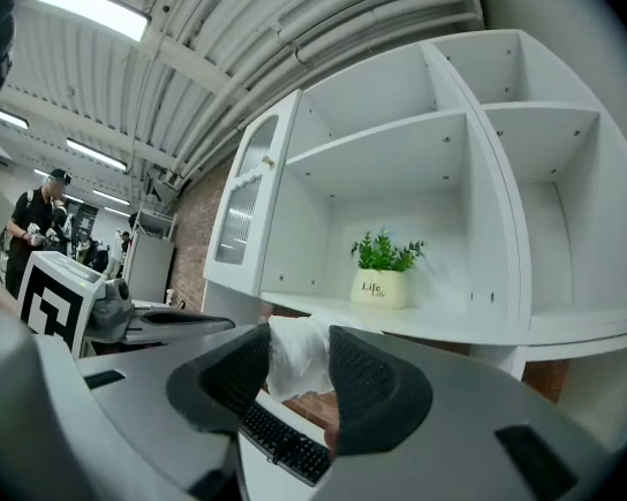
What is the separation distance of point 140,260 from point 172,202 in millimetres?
2313

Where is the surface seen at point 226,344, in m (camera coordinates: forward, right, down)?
(0.072, -0.040, 0.045)

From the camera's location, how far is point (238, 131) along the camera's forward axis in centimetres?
133.6

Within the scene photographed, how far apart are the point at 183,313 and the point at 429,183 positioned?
0.54 m

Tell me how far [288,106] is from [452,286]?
26.25 inches

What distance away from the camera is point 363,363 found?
0.243 feet

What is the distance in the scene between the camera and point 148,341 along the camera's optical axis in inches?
3.70

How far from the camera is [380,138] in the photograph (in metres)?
0.28

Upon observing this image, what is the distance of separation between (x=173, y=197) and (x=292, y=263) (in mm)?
4133

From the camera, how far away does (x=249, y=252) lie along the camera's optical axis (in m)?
0.36

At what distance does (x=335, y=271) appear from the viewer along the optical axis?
52.5 centimetres

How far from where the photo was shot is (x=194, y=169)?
1945 mm

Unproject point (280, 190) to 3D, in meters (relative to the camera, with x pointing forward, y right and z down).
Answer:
(0.393, -0.077, -0.142)

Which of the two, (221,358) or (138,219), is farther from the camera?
(138,219)

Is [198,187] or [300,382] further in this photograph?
[198,187]

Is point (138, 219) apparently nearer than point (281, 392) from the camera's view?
No

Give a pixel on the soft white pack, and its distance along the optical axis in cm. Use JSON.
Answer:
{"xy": [296, 362], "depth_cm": 10.1}

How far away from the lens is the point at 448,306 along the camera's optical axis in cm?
33.8
